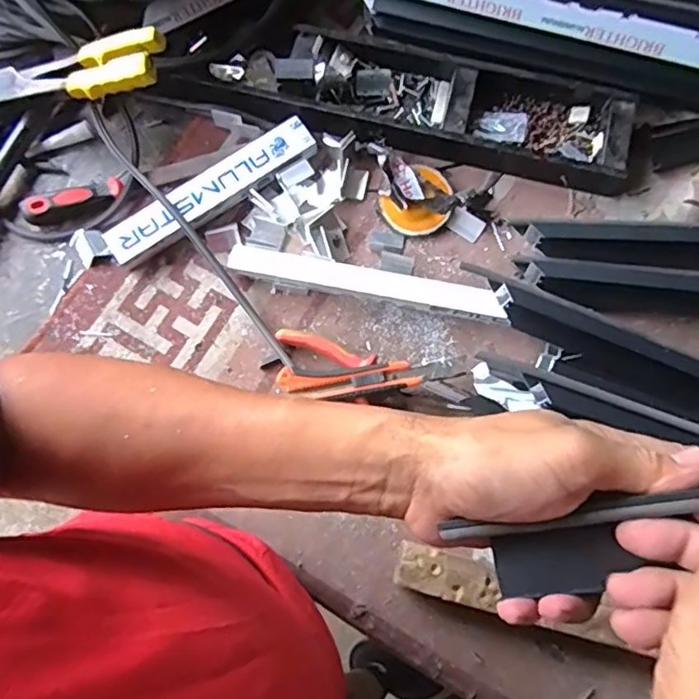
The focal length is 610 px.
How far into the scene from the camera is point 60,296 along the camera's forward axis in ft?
2.094

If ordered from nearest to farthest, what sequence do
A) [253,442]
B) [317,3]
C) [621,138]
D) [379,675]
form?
[253,442] < [621,138] < [317,3] < [379,675]

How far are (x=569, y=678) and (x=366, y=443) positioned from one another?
41.4cm

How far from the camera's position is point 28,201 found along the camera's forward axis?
0.638 meters

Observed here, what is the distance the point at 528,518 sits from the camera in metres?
0.255

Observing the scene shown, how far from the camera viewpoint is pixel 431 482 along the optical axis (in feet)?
0.877

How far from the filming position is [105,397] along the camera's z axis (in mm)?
306

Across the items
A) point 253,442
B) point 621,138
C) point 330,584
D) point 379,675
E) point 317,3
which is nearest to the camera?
point 253,442

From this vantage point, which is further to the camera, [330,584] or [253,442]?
[330,584]

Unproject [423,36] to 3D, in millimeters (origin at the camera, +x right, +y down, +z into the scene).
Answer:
(84, -357, 696)

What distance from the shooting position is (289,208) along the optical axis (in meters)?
0.667

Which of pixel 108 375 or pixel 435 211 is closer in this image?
pixel 108 375

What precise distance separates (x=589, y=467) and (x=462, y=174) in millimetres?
496

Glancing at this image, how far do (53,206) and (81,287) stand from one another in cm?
9.1

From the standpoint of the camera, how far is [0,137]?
25.96 inches

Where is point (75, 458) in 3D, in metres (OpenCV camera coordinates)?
(-0.136, 0.054, 0.303)

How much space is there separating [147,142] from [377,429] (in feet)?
1.815

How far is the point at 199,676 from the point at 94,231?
509 mm

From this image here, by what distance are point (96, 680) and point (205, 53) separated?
63.5 centimetres

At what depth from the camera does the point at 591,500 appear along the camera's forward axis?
0.260 m

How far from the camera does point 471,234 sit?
2.140 feet

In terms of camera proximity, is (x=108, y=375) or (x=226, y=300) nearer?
(x=108, y=375)

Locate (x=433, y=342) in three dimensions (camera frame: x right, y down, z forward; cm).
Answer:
(8.7, -0.7, 63.0)
